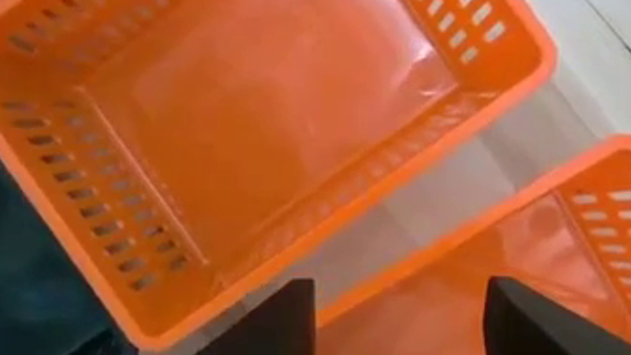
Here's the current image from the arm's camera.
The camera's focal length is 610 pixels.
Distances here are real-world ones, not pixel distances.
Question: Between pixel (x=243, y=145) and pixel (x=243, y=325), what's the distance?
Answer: approx 15.7 centimeters

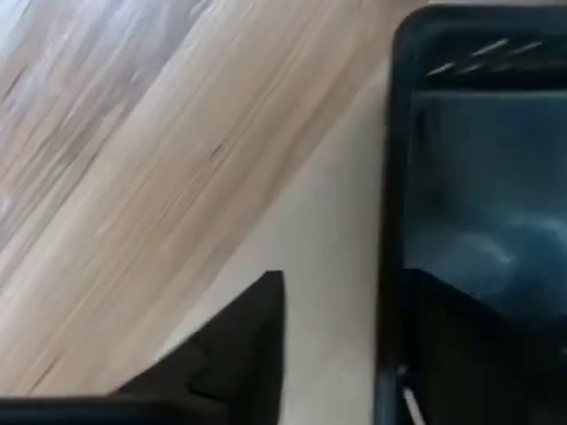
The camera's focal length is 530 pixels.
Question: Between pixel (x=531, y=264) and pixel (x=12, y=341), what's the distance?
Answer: approx 14.6 centimeters

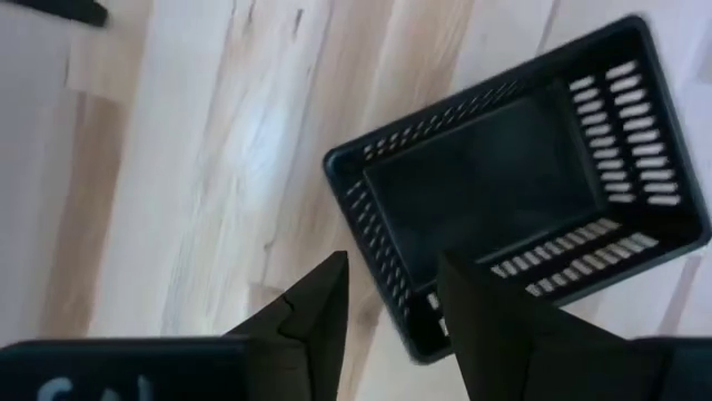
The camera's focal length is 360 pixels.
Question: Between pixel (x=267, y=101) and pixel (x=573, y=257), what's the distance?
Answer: approx 19.1 centimeters

